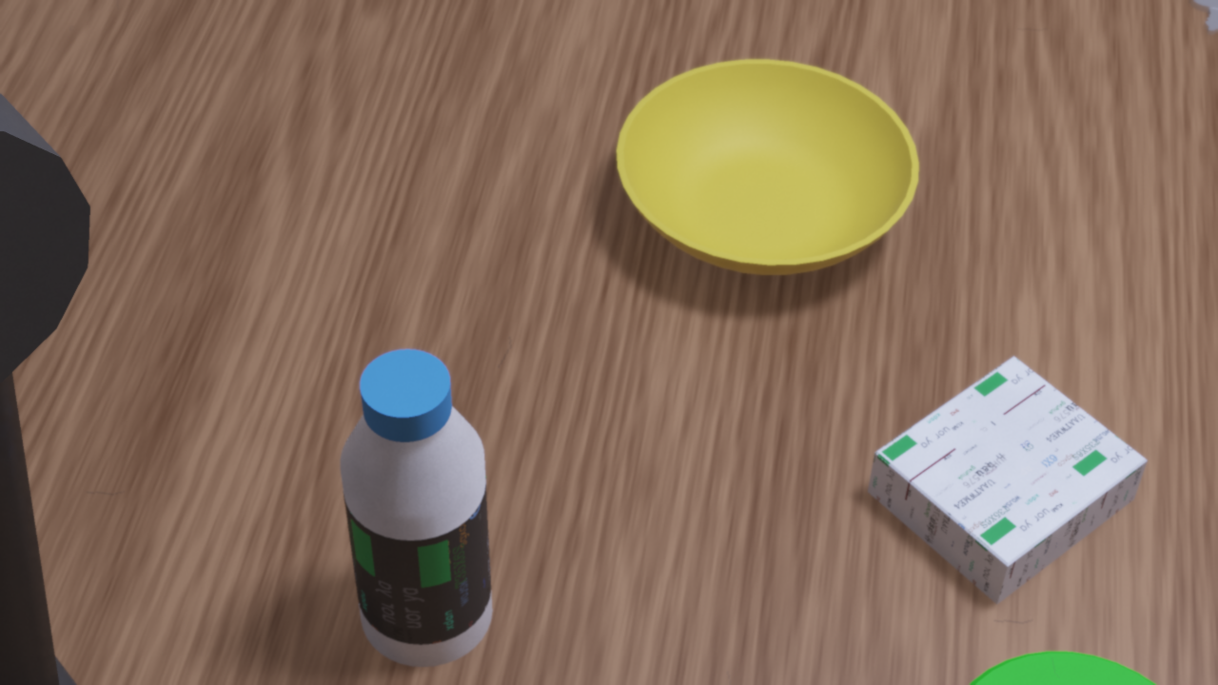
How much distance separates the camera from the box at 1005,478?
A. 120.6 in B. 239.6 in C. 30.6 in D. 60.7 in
C
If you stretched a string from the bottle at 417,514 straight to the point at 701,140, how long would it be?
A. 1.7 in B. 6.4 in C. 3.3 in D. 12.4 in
D
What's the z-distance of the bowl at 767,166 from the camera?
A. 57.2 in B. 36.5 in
B
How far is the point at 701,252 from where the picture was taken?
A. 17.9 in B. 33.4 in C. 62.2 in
B
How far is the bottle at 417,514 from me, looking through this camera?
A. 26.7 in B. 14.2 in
A
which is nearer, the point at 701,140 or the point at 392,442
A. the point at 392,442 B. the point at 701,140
A
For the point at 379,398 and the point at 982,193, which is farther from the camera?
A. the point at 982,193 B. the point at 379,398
A
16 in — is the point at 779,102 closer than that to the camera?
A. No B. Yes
A
